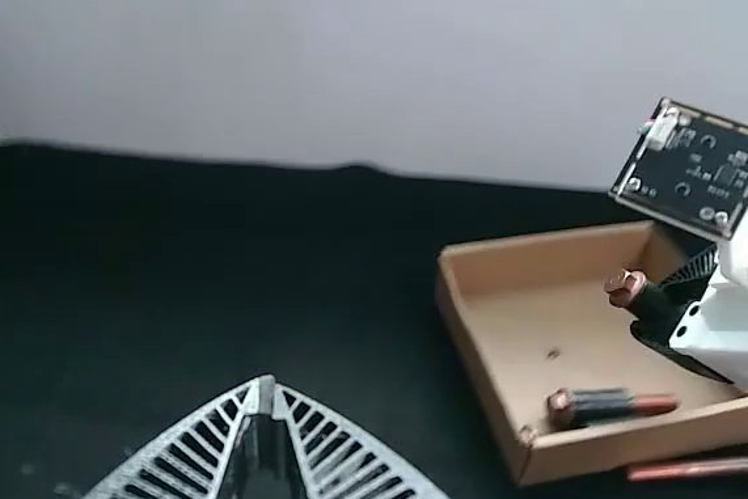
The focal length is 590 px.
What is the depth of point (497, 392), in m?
0.318
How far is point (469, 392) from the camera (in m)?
0.350
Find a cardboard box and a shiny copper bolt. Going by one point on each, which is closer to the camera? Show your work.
Cardboard box: pixel (533, 326), depth ~ 38.2 cm
Shiny copper bolt: pixel (571, 407), depth ~ 32.2 cm
Comparison: 32.2 < 38.2
Closer to the camera: shiny copper bolt
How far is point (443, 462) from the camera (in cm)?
31.3
